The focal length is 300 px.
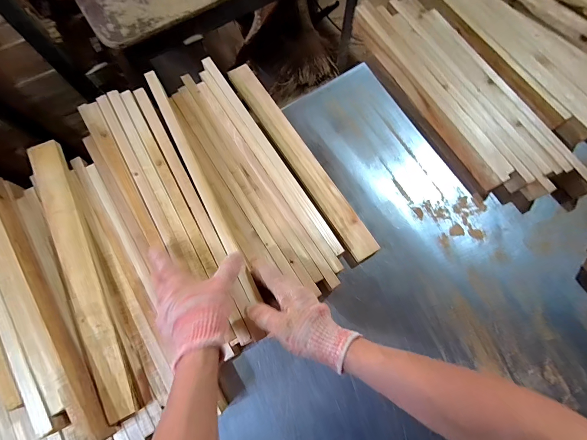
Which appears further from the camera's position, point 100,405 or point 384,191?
point 384,191

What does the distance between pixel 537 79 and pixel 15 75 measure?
1.30m

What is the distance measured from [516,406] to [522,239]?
397mm

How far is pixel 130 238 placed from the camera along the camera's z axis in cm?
53.1

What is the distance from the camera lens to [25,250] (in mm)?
495

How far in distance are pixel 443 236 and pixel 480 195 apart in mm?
120

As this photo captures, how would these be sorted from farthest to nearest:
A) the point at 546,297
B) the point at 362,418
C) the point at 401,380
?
the point at 546,297 → the point at 362,418 → the point at 401,380

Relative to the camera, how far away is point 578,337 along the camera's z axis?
0.52m

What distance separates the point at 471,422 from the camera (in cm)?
29.1

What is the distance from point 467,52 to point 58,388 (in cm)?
94.1

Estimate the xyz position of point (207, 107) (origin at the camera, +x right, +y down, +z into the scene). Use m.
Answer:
(-0.176, -0.229, 0.611)

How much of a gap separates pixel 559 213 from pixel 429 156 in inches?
10.43

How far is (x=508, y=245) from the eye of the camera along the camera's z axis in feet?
1.88

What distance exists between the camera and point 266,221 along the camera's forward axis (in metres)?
0.54

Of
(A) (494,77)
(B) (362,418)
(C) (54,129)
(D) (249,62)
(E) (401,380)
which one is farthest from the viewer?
(D) (249,62)

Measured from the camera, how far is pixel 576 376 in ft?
1.64

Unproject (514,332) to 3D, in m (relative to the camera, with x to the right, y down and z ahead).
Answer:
(0.383, 0.195, 0.522)

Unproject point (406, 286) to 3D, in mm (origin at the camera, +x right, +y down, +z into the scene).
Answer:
(207, 120, 548)

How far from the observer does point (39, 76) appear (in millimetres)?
873

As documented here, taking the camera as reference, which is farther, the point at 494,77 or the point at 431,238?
the point at 494,77

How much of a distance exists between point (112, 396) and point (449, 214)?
25.50 inches

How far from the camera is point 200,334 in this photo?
1.157ft

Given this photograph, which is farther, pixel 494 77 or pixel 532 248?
pixel 494 77
